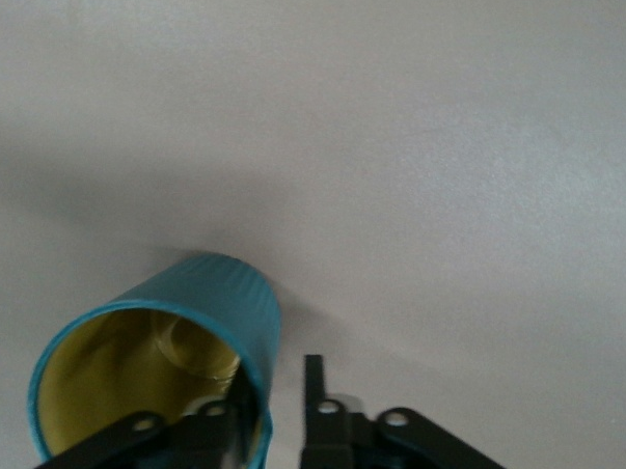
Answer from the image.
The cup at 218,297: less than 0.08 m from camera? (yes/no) No
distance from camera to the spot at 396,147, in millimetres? That's 211 mm.
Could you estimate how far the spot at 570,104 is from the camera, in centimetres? The spot at 570,104 sits about 20.5 cm away.
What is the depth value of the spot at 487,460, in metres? The depth is 0.094 m.
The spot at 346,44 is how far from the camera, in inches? It's roughly 8.1 in from the lens.
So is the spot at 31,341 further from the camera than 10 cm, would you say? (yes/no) Yes
